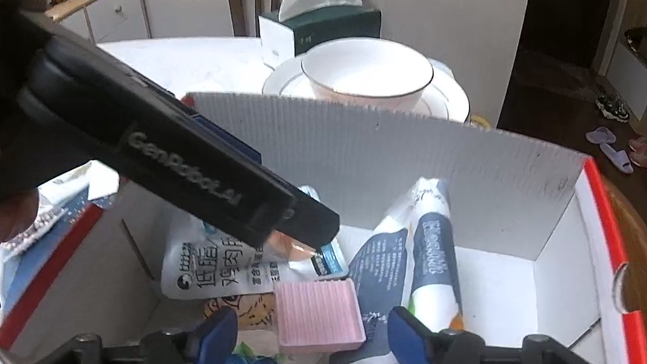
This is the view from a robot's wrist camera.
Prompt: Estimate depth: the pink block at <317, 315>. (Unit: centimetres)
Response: 19.9 cm

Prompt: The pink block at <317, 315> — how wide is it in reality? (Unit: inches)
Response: 1.7 in

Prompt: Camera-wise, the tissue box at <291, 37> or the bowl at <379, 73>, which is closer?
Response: The bowl

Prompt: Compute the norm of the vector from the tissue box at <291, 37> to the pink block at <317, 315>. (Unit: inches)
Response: 14.3 in

